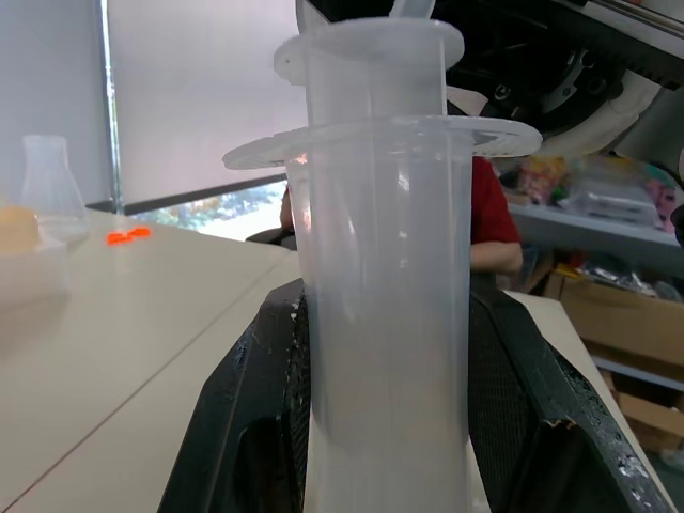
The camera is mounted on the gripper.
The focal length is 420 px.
From the lens, pixel <400, 269> is about 75 mm away.
From the lens, pixel <464, 417> is about 85 mm away.
From the lens, pixel <369, 30> is about 74 mm away.
From the lens, pixel <410, 243> is about 75 mm away.
From the lens, pixel <364, 230> is about 75 mm away.
From the lens, pixel <78, 299> is about 435 mm away.
The camera sees pixel <368, 129> at a depth of 71 mm.
